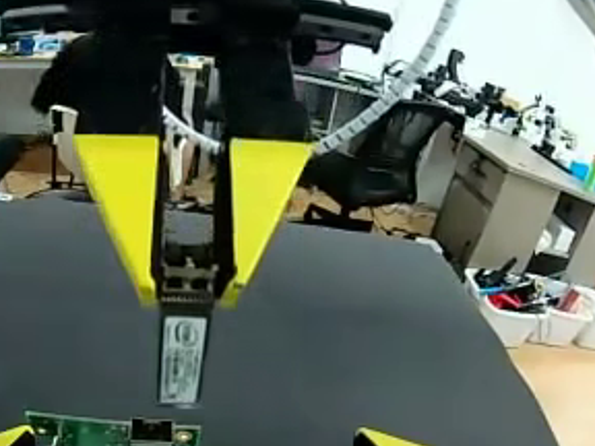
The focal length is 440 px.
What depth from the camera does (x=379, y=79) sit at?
104.13 inches

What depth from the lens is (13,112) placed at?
2573 millimetres

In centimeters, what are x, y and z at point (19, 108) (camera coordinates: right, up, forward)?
(-191.4, 89.1, 257.2)

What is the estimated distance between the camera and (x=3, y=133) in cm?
262.3

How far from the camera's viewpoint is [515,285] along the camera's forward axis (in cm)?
182.4

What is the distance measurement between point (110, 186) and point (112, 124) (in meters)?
0.017

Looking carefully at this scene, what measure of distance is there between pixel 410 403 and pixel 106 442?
12.38 inches

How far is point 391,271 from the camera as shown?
23.10 inches

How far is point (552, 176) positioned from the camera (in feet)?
6.187

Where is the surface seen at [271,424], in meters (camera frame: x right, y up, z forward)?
(-0.015, -0.159, 0.320)

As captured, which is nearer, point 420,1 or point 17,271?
point 17,271

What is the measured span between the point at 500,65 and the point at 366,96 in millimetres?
1164

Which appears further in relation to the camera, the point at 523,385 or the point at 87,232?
the point at 87,232

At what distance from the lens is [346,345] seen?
0.430 metres

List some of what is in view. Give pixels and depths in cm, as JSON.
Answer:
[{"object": "optical module", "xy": [180, 335], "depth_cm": 11.0}, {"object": "port", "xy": [162, 438], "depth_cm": 13.6}]

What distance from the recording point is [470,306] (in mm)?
561

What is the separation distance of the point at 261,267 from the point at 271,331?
11.2 cm
